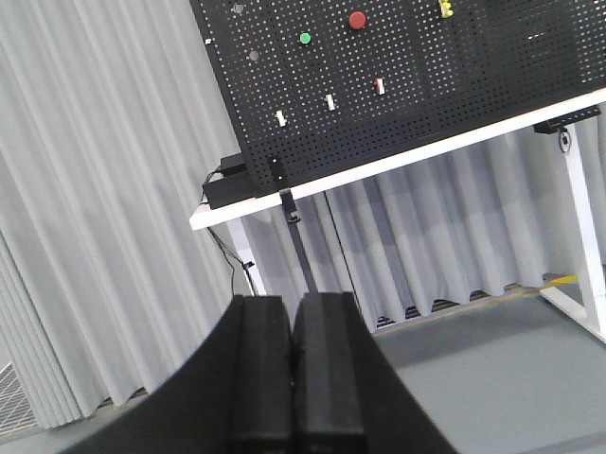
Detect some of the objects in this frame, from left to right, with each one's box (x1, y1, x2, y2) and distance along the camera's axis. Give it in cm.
- gray curtain: [0, 0, 238, 427]; 185.3 cm
- white table: [189, 89, 606, 342]; 158.5 cm
- black pegboard: [191, 0, 606, 195]; 114.3 cm
- red round knob: [348, 10, 367, 30]; 109.7 cm

